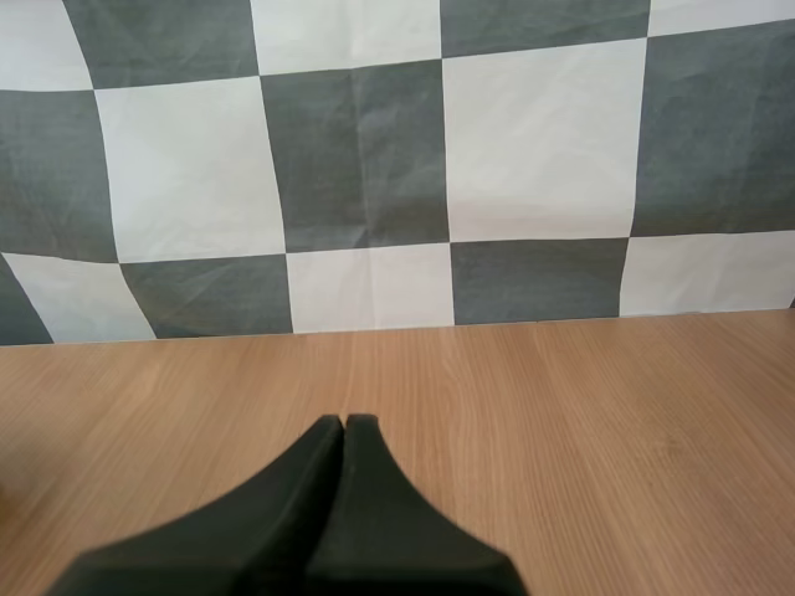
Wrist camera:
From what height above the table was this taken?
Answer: 238 mm
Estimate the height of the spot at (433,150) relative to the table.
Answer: 159 mm
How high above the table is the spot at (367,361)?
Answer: 0 mm
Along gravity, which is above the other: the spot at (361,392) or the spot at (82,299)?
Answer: The spot at (82,299)
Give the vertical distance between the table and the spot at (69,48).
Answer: 260 mm
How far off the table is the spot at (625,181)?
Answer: 129 mm
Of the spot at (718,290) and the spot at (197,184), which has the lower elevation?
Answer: The spot at (718,290)
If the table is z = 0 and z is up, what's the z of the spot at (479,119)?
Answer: 182 mm
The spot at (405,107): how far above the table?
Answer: 195 mm
